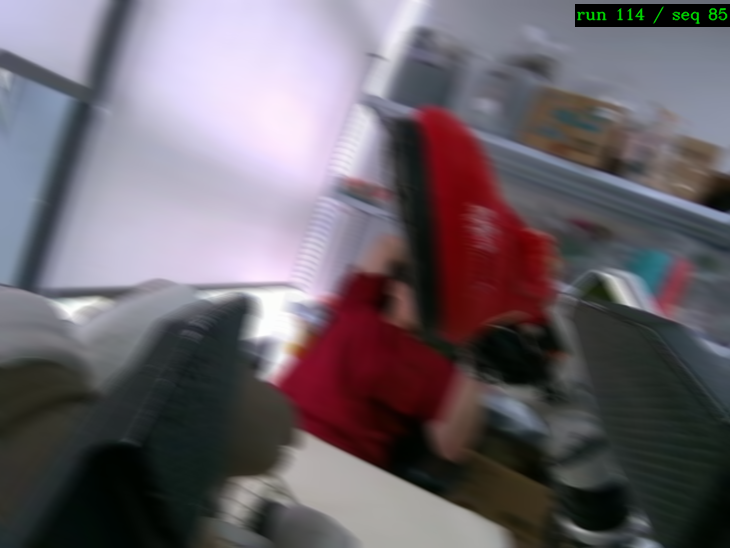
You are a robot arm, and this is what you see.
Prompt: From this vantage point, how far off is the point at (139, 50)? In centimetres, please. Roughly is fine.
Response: 99 centimetres.

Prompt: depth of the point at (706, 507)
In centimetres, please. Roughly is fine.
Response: 6 centimetres.

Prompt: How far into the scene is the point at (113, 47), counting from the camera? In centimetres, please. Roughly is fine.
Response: 94 centimetres.

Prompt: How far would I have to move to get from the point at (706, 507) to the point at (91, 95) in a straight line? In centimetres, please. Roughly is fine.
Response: 116 centimetres.

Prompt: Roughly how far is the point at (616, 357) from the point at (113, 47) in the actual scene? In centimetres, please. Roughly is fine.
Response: 115 centimetres.

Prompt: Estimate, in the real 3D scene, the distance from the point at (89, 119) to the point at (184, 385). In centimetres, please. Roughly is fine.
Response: 109 centimetres.

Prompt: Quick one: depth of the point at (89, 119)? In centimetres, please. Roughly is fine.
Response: 94 centimetres.

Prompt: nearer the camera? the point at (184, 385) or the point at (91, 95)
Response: The point at (184, 385).

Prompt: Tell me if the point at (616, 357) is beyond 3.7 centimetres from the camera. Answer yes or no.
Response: Yes.

